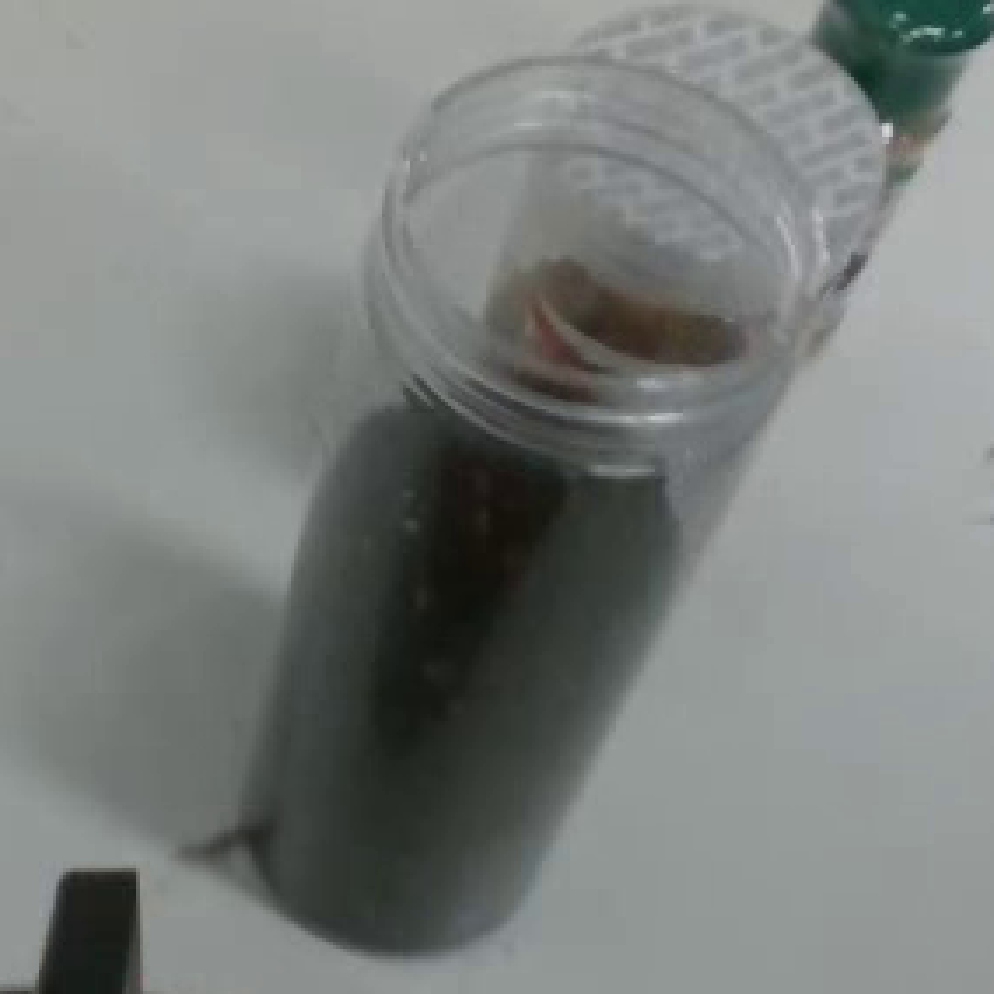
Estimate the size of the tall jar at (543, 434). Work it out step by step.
Actual span ≈ 17.0 cm
Edges: (388, 951), (651, 76)
Span in pixels = sqrt((651 - 388)^2 + (951 - 76)^2) = 914 px
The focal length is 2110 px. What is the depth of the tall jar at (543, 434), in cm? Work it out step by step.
Distance = focal length * actual span / span in pixels = 2110 * 17.0 / 914 = 39.2 cm
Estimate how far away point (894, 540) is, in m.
0.49
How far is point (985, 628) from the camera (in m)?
0.48
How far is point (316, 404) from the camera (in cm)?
49.3
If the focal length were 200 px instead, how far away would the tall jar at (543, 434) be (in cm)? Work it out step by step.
Distance = focal length * actual span / span in pixels = 200 * 17.0 / 914 = 3.7 cm
